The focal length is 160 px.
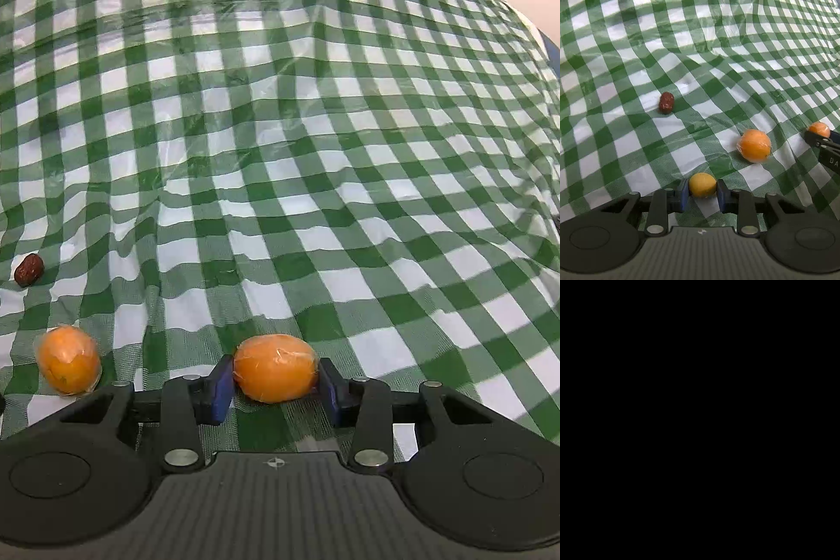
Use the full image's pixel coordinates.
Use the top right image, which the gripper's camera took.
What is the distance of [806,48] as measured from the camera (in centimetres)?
33.7

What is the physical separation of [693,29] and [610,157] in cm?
28.8

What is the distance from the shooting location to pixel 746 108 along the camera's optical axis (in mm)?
221

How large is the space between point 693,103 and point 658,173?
0.112m

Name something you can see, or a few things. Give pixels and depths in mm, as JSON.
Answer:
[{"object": "dark red date", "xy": [666, 102], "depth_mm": 212}, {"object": "small yellow fruit", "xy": [702, 187], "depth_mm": 136}, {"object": "green-and-white checked cloth", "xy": [686, 64], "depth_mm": 251}]

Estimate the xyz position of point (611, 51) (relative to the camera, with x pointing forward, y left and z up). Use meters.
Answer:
(0.217, 0.154, 0.154)

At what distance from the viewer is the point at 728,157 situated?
18.8 cm

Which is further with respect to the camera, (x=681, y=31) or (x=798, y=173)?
(x=681, y=31)

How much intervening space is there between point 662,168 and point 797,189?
166 millimetres

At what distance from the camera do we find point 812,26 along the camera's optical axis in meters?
0.339

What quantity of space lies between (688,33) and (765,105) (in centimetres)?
21.6

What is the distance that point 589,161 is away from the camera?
0.564 ft

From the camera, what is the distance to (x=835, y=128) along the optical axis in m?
0.225

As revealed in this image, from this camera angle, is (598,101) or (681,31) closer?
(598,101)

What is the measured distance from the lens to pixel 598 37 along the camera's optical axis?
19.8cm

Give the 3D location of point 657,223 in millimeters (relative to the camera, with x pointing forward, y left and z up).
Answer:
(63, 19, -37)

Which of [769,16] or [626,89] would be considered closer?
[626,89]

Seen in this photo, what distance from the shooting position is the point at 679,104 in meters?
0.225
